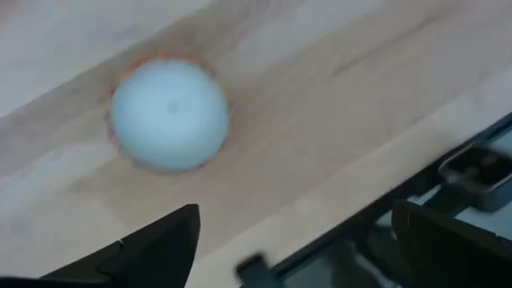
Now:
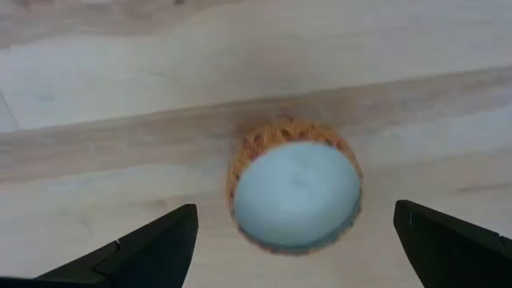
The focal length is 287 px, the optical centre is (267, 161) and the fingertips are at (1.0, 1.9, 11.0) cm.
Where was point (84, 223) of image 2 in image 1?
[25, 227]
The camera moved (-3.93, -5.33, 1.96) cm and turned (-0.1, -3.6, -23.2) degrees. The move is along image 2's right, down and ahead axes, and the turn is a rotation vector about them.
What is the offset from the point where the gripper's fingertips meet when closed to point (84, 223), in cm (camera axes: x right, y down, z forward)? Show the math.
Same point in image 1: (25, 227)
Lens distortion: small
Without the rotation = (25, 227) rotated by (0.1, 3.6, 23.2) degrees = (48, 131)
Shift in y = 131 - 223 = -92 px
Pixels from centre = 131 - 161 = -30 px
Depth = (focal length * move down - pixels from centre * move ahead) / shift = (287 * (-5.33) - (-30) * 1.96) / (-92) = (-1529.71 - (-58.8)) / (-92) = -1470.91 / (-92) = 16.0 cm
Right of the camera = (x - centre x) * depth / focal length = (84 - 267) * 16.0 / 287 = -10.2 cm
Down from the camera = (y - centre y) * depth / focal length = (223 - 161) * 16.0 / 287 = 3.5 cm
From the fingertips = (right, down, depth) - fingertips = (-10.2, 3.5, 16.0) - (1.0, 1.9, 11.0) = (-11.2, 1.6, 5.0) cm
Would the fingertips close on that exact spot? no
